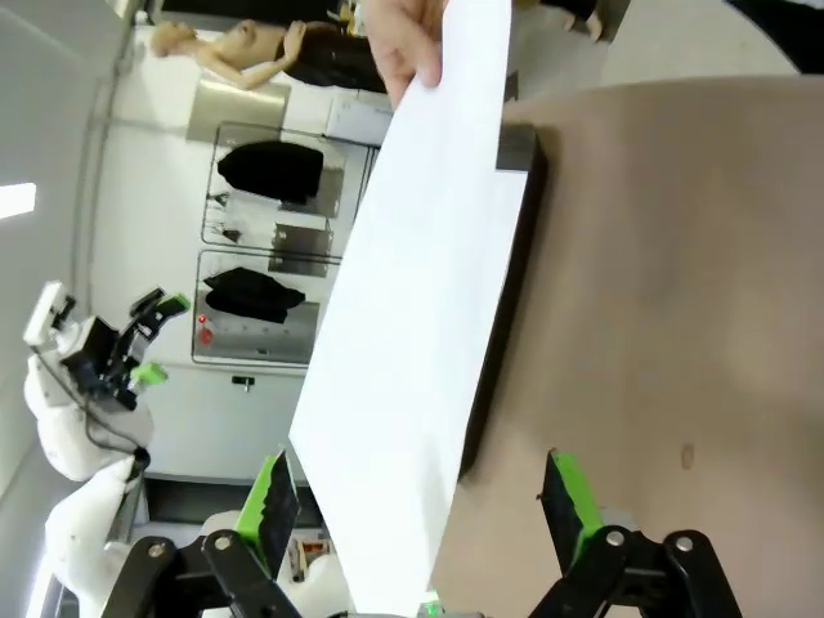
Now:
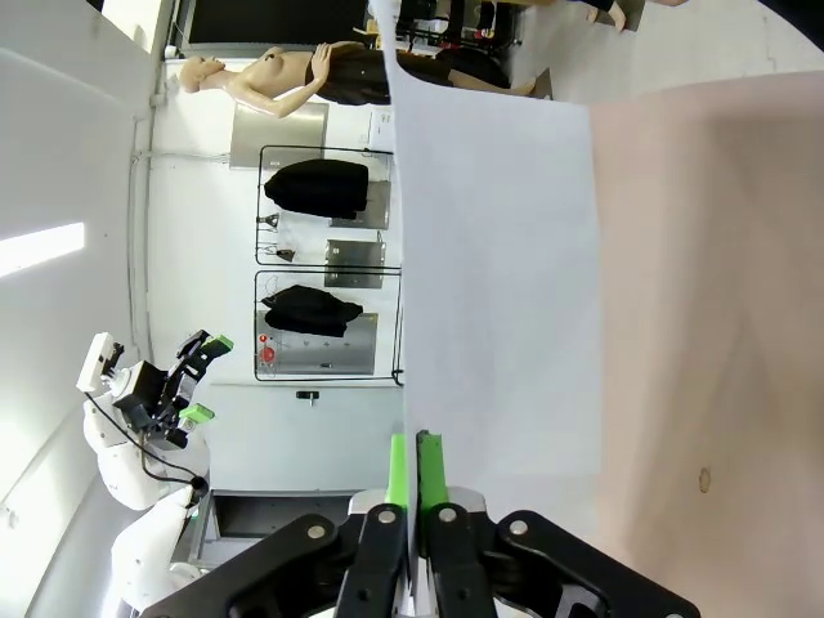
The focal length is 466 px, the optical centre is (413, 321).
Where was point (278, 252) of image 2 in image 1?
[225, 232]
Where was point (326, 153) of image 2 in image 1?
[283, 135]
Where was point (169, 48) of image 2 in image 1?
[140, 13]
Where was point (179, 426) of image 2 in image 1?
[129, 387]
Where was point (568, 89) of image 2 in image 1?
[535, 93]
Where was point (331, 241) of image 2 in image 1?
[279, 225]
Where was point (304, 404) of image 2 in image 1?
[239, 390]
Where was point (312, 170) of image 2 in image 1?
[267, 151]
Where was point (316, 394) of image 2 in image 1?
[251, 380]
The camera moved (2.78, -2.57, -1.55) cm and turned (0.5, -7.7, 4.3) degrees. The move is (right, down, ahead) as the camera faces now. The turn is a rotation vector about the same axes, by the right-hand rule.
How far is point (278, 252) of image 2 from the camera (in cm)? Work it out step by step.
In image 1: (225, 232)
Lens distortion: too large to triangulate
Depth ≈ 389.0 cm
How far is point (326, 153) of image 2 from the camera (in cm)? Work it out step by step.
In image 1: (283, 135)
Lens distortion: too large to triangulate
Depth ≈ 365.9 cm
